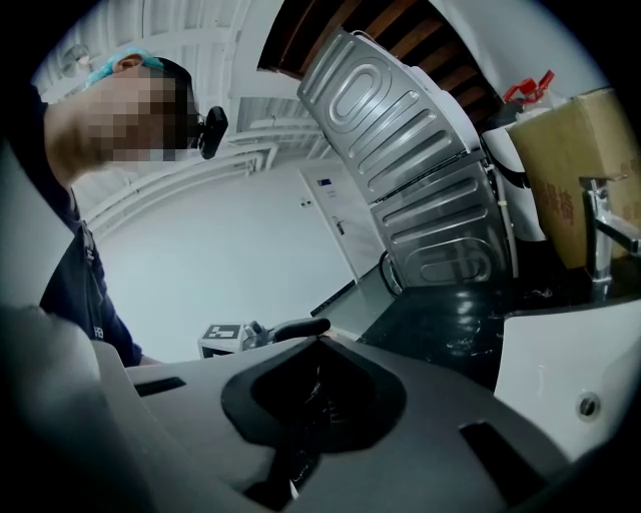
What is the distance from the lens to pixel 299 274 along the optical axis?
6.694 feet

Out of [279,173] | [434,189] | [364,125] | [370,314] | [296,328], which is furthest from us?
[279,173]

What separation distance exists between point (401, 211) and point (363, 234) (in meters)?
2.19

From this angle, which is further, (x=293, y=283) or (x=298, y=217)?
(x=298, y=217)

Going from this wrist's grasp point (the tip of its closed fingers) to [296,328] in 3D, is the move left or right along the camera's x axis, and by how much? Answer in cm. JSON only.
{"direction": "left", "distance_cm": 3.4}

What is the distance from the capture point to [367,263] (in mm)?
2663

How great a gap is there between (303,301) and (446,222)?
6.037 ft

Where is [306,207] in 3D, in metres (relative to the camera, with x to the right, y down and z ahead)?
(-0.204, -0.788, 2.247)

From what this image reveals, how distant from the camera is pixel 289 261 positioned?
6.557 ft

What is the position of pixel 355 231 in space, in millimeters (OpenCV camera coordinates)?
(621, -484, 2628)

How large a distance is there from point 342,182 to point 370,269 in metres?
1.72

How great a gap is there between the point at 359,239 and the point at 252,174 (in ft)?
6.63

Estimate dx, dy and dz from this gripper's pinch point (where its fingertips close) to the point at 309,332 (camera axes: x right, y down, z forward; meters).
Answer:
(-0.011, 0.074, 0.141)

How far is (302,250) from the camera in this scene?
210.8cm

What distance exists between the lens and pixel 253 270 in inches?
69.33

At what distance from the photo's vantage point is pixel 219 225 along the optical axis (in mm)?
1629

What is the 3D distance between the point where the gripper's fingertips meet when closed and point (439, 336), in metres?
0.26

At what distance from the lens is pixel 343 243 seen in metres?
2.46

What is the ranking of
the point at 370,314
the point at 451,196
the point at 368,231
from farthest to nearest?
the point at 368,231 > the point at 370,314 > the point at 451,196

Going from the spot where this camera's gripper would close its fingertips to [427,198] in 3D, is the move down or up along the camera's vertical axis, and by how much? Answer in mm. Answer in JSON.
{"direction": "up", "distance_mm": 279}

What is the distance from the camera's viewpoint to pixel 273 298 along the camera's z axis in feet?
5.98

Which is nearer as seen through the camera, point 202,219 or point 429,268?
point 429,268

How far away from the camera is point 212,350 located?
6.21 inches

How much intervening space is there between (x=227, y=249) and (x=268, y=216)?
0.69 metres

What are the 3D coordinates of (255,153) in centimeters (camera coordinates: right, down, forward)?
(-83.2, -136.5, 163.8)

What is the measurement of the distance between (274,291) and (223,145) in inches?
74.20

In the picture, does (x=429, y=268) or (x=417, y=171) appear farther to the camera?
(x=429, y=268)
